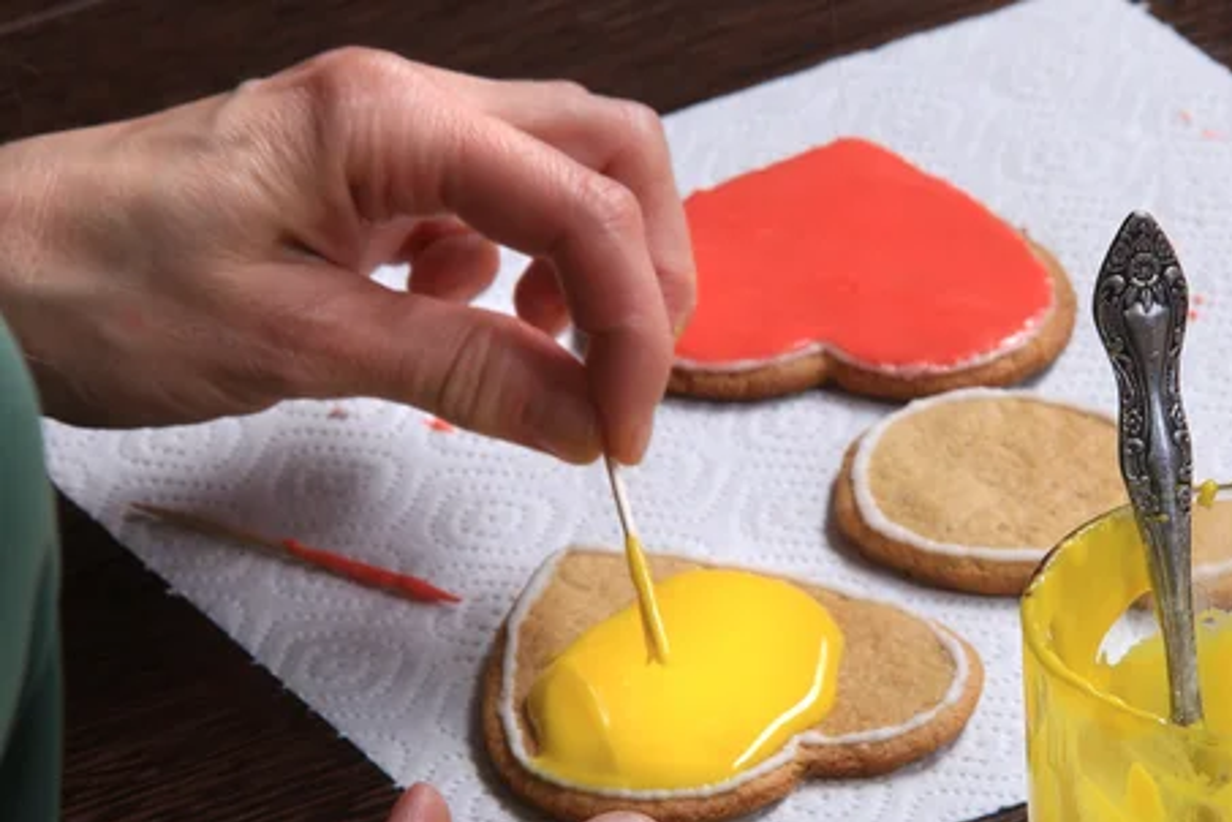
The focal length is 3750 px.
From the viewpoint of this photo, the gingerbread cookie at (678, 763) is 66.6 cm away.
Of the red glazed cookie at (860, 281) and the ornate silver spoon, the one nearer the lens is the ornate silver spoon.
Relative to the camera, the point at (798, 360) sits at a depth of 76.0 cm.
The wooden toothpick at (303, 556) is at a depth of 73.2 cm.
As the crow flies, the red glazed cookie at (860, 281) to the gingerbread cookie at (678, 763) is 15.2 cm.
